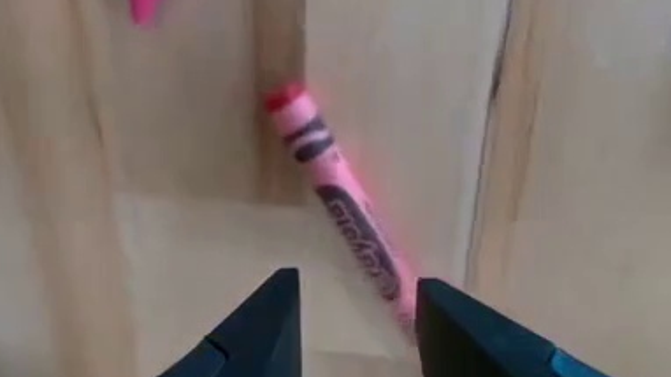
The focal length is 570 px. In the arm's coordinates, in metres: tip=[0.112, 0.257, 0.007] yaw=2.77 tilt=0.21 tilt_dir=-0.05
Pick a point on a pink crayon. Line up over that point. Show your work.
Pink crayon: pixel (336, 209)
Going straight down, the gripper lands at: (383, 256)
Gap right in the picture ≈ -0.011 m
Gap up in the picture ≈ 0.011 m
Picture right, in the arm's axes = (cos(yaw), sin(yaw)) = (cos(2.77), sin(2.77)) = (-0.932, 0.363)
Picture up, in the arm's axes = (-sin(yaw), cos(yaw)) = (-0.363, -0.932)
Move = gap right × picture right + gap up × picture up = -0.011 × (-0.932, 0.363) + 0.011 × (-0.363, -0.932) = (0.006, -0.014) m
Goal = tip + move = (0.112, 0.257) + (0.006, -0.014) = (0.118, 0.243) m
Distance to move = √(0.006² + (-0.014)²) = 0.015 m
Lined up already (within 0.02 m)? 0.015 < 0.02, so yes
